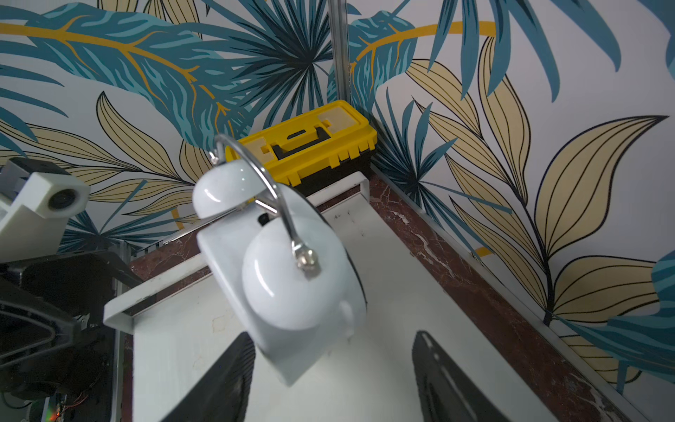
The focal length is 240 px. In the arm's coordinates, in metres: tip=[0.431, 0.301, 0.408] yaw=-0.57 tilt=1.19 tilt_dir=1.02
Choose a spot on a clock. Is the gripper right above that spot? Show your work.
Clock: at (288, 278)
Where the gripper would land: (339, 371)
Gap right in the image ≈ -0.014 m
Gap up in the image ≈ 0.012 m
Image right, in the arm's axes = (cos(yaw), sin(yaw)) = (cos(-0.57), sin(-0.57)) = (0.842, -0.540)
Image up, in the arm's axes = (-sin(yaw), cos(yaw)) = (0.540, 0.842)
Move = gap right × image right + gap up × image up = -0.014 × (0.842, -0.540) + 0.012 × (0.540, 0.842) = (-0.005, 0.018) m
New position = tip + move = (0.431, 0.301) + (-0.005, 0.018) = (0.426, 0.319) m
Distance to move = √((-0.005)² + 0.018²) = 0.019 m
Lined up (within 0.02 m)? 0.019 < 0.02, so yes
